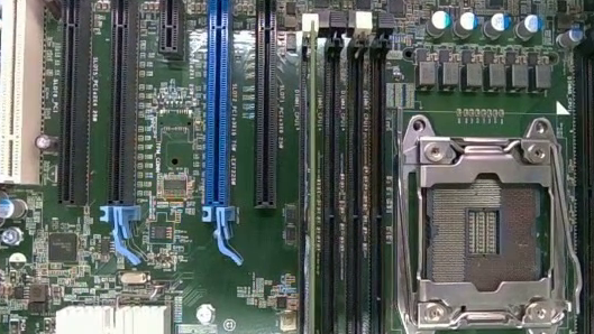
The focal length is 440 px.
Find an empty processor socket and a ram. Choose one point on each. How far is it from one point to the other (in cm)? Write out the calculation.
Empty processor socket: pixel (482, 231), depth ≈ 19.5 cm
Ram: pixel (311, 191), depth ≈ 18.9 cm
Gap across the image ≈ 7.7 cm
Depth gap = 19.5 - 18.9 = 0.6 cm
Straight-line distance = √(gap across the image² + depth gap²) = √(7.7² + 0.6²) = 7.7 cm
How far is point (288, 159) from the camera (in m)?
0.194
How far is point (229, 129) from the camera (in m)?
0.190
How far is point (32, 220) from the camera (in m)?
0.189
